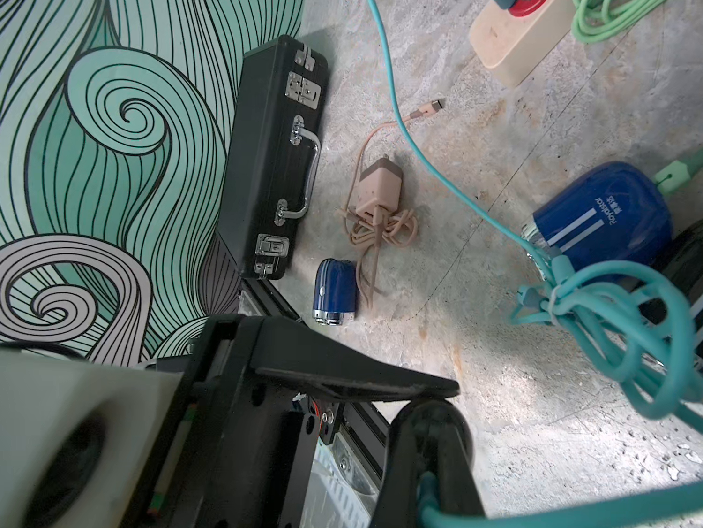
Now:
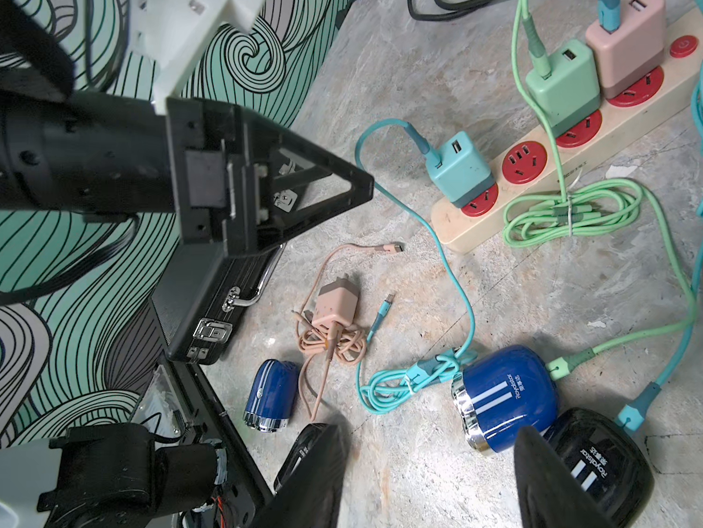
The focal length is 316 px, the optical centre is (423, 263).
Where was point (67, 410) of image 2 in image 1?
[182, 334]
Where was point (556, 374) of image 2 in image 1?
[667, 184]
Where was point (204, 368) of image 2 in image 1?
[275, 284]
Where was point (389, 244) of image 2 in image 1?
[426, 104]
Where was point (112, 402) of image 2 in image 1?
hidden
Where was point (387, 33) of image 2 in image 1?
out of view
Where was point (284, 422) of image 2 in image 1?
[350, 315]
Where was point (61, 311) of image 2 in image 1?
[149, 251]
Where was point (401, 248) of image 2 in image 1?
[440, 105]
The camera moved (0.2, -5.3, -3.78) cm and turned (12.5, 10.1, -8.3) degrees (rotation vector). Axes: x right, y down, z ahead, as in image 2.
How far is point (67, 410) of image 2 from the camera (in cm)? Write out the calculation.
In image 1: (182, 334)
Lens distortion: small, but non-square pixels can throw off triangulation
Depth ≈ 50.9 cm
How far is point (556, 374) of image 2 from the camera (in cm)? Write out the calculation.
In image 1: (667, 184)
Lens distortion: small, but non-square pixels can throw off triangulation
Depth ≈ 21.3 cm
